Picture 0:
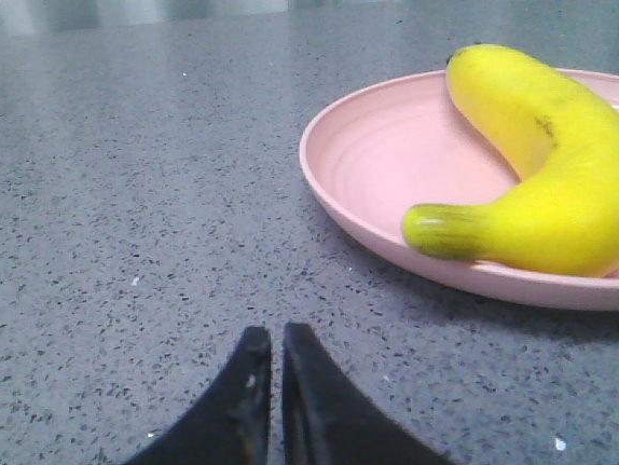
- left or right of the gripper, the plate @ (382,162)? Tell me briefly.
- Right, that's it.
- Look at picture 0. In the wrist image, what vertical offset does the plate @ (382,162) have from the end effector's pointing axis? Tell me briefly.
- You need 0.9 cm up.
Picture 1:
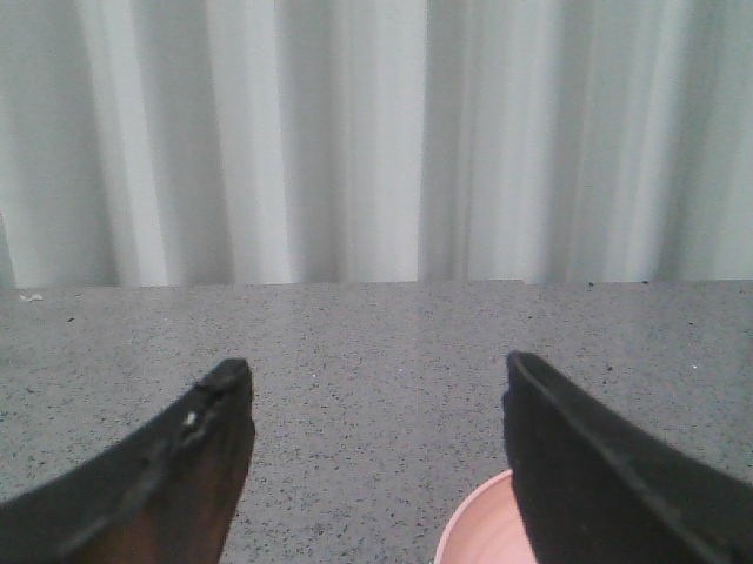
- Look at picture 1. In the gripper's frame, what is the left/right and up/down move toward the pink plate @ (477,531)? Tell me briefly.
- Adjust 5.7 cm right and 18.2 cm down.
